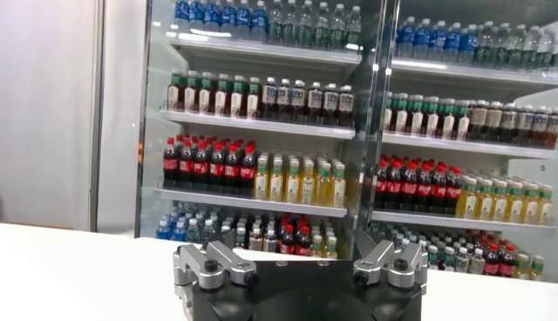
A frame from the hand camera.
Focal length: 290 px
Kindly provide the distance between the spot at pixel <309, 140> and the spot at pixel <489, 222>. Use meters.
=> 0.94 meters
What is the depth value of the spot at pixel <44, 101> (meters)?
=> 1.89 meters
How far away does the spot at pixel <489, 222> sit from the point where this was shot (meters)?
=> 1.31 meters
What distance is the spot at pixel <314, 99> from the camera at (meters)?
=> 1.32 meters
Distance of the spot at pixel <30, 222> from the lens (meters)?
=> 2.00 meters
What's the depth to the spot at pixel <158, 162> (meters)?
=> 1.35 meters
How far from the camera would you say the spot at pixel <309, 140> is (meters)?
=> 1.59 meters
